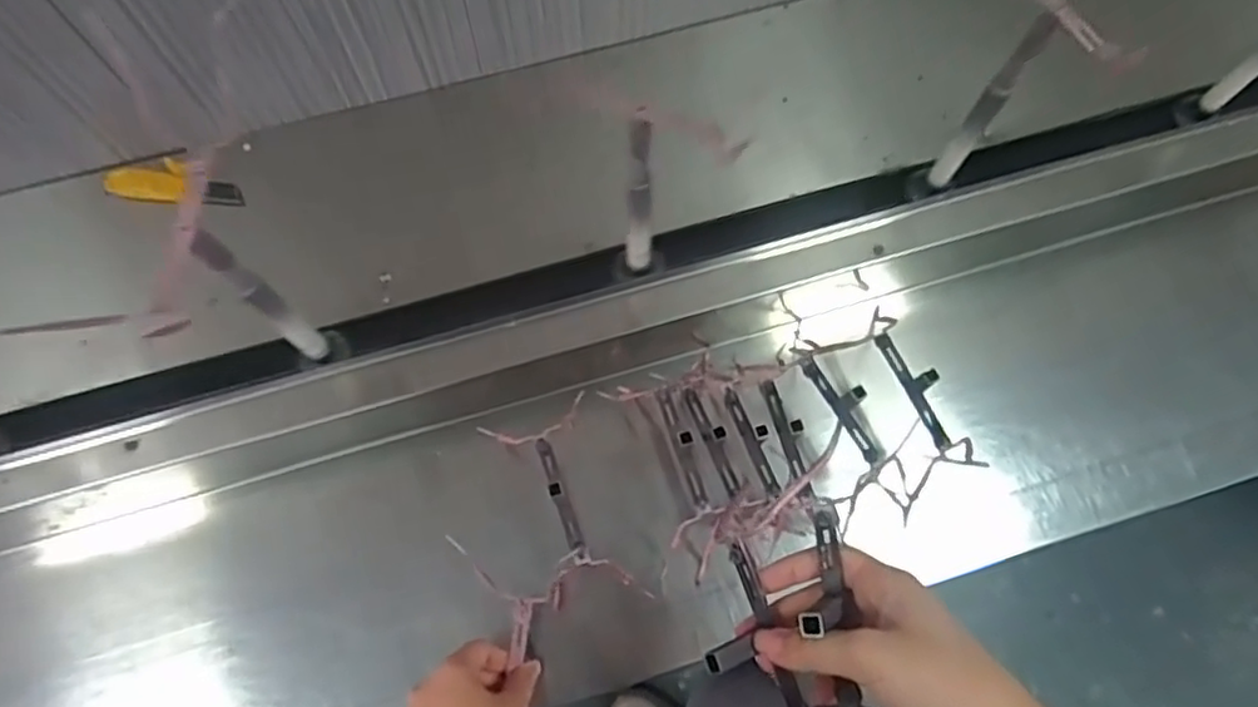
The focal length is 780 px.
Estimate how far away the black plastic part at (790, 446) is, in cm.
58.0
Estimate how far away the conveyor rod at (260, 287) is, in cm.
49.4
